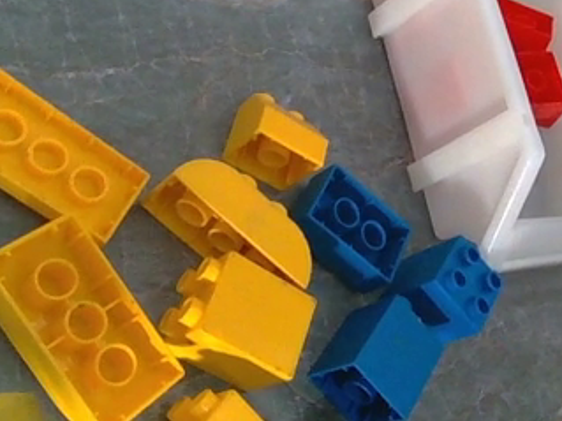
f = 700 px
<question>How distant is the spot at (x=78, y=298) from the spot at (x=414, y=316) in millimetres? Answer in a sentence.</question>
<answer>The distance of the spot at (x=414, y=316) from the spot at (x=78, y=298) is about 130 mm.</answer>
<question>As seen in the photo, which lies farther from the camera: the spot at (x=414, y=316) or the spot at (x=397, y=50)? Answer in a sentence.</question>
<answer>From the camera's viewpoint, the farther of the spot at (x=414, y=316) and the spot at (x=397, y=50) is the spot at (x=397, y=50).</answer>
<question>What depth would a depth sensor at the camera report for the spot at (x=238, y=226) in millimetres? Answer in a sentence.</question>
<answer>The spot at (x=238, y=226) sits 252 mm from the camera.</answer>
<question>How far away does the spot at (x=125, y=370) sit from the point where this was shot in millimetres? Answer in a sentence.</question>
<answer>The distance from the camera to the spot at (x=125, y=370) comes out to 227 mm.</answer>
